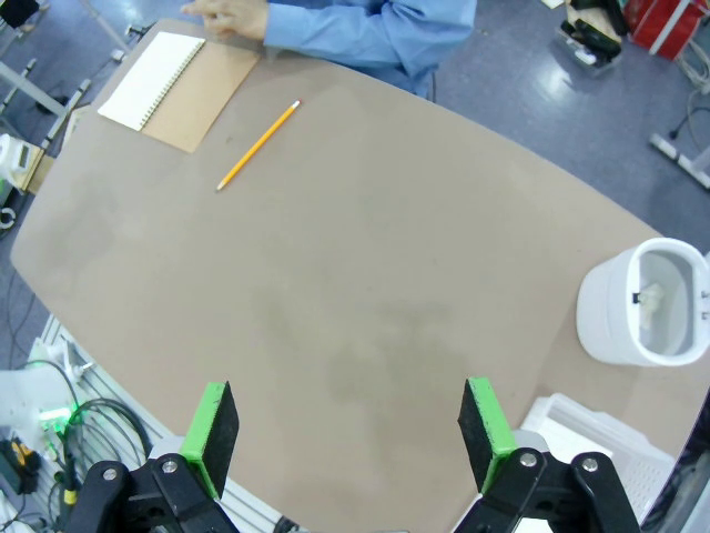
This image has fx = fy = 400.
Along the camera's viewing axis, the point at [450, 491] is 17.7 in out.
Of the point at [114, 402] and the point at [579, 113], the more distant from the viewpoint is the point at [579, 113].
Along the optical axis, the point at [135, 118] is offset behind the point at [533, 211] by 4.3 in.
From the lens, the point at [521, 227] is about 19.6 in away.
